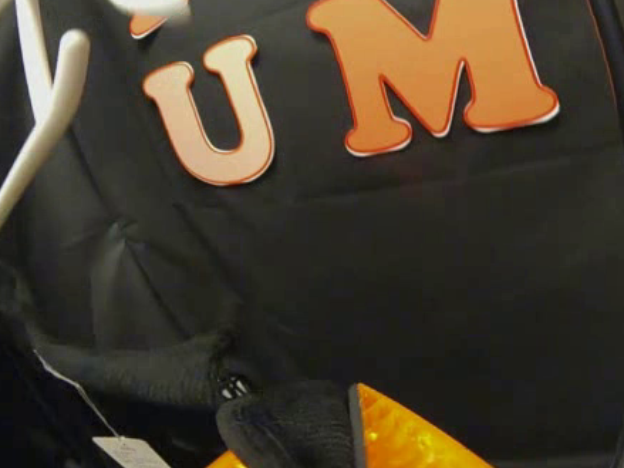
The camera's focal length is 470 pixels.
### From the camera, how far is point column 592, row 60 (cm)? Format: JSON
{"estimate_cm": 56.8}

### From where this photo was taken, how far away is point column 532, row 110 (cm)? Format: JSON
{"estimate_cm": 64.0}

### Quick check: how far is point column 532, row 110 from point column 592, row 60 (cm)? Format: JSON
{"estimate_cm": 14.1}

### depth of point column 266, row 359
(in cm) Format: JSON
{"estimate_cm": 120.7}

### Find which of point column 209, row 313 and point column 526, row 256 lies farther from the camera. Format: JSON
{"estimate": "point column 209, row 313"}

### How much distance separates the camera from point column 68, row 226 (cm)? Format: JSON
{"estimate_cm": 106.4}

### Estimate the distance between the camera and point column 454, row 357. (in cm) Format: JSON
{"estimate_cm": 93.3}

